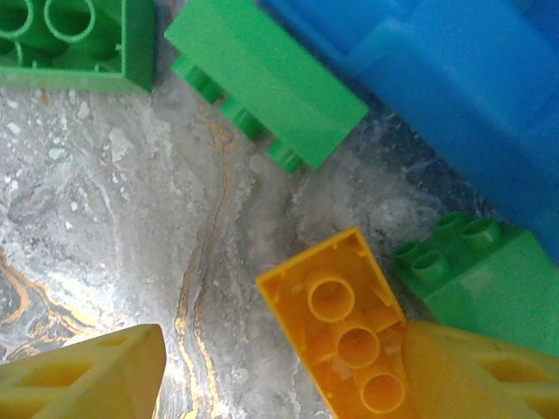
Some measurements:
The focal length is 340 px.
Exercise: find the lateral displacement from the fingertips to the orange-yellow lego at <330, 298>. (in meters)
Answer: right: 0.013 meters
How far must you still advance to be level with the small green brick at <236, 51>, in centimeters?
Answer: ~1.8 centimeters
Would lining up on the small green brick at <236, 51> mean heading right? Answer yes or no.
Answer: no
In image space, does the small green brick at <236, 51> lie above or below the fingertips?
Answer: above
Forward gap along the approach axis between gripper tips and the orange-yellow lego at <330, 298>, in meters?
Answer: ~0.009 meters
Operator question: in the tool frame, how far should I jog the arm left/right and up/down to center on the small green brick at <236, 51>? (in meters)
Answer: left: 0.011 meters / up: 0.071 meters
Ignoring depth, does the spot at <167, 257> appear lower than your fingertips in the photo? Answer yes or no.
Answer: no
